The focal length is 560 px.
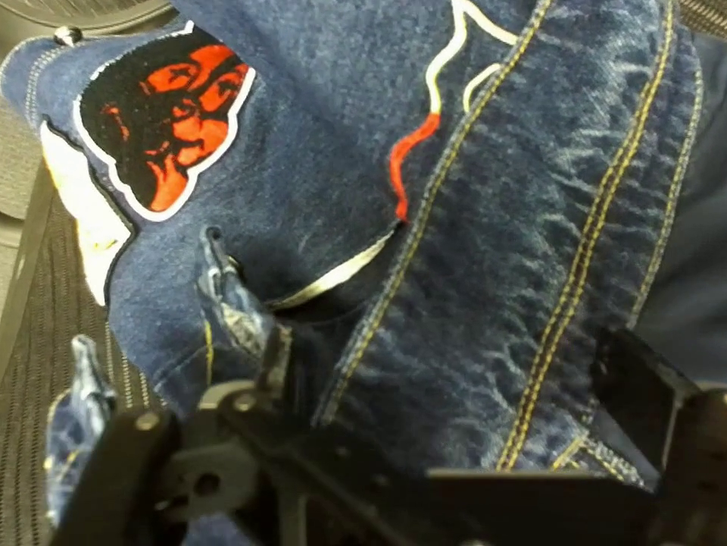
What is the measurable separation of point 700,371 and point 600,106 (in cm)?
8.2

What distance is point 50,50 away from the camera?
0.335 meters

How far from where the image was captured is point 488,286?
0.167 metres

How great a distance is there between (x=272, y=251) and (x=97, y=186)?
115 mm

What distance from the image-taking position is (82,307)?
0.326 meters

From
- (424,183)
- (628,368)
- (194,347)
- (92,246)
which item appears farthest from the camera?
(92,246)

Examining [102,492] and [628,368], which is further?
[628,368]

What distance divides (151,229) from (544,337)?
0.181 m

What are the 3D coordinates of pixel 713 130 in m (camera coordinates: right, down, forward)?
(0.111, -0.045, 0.183)

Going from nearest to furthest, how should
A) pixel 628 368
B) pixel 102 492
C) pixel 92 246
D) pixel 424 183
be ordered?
pixel 102 492 < pixel 628 368 < pixel 424 183 < pixel 92 246

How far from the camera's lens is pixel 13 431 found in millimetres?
300

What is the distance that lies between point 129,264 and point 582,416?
203 millimetres

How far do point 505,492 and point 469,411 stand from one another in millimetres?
72

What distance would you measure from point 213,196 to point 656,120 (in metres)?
0.173

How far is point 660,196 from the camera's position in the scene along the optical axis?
0.174 metres

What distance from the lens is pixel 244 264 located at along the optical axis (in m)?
0.241

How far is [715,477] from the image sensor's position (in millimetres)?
89

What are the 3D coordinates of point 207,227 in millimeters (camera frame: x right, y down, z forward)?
(-69, -20, 244)

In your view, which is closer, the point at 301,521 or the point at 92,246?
the point at 301,521

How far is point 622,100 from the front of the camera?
0.166 metres

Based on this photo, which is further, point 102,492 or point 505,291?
point 505,291

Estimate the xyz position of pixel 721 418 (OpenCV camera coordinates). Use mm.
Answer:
(70, 28, 112)

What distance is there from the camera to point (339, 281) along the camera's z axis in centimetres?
23.1
